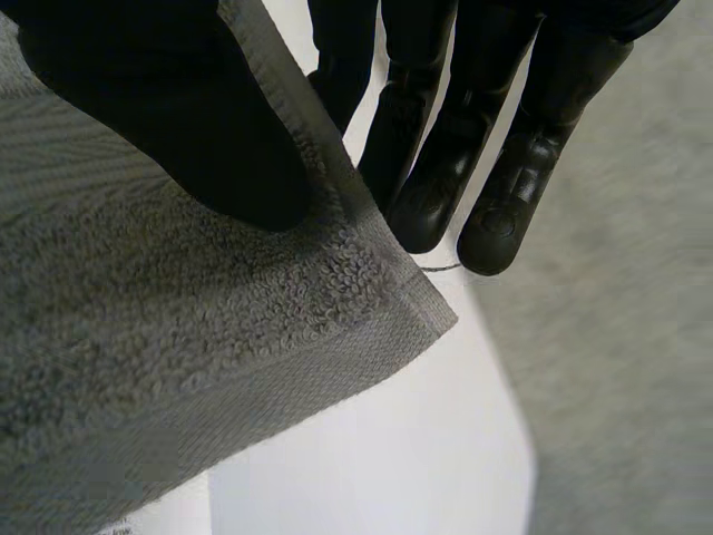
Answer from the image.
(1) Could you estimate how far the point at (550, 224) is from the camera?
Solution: about 21.3 in
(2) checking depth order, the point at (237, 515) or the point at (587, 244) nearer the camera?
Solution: the point at (237, 515)
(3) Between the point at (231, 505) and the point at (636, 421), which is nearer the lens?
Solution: the point at (231, 505)
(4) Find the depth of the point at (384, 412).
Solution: about 11.6 in
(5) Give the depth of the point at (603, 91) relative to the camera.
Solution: about 19.2 in
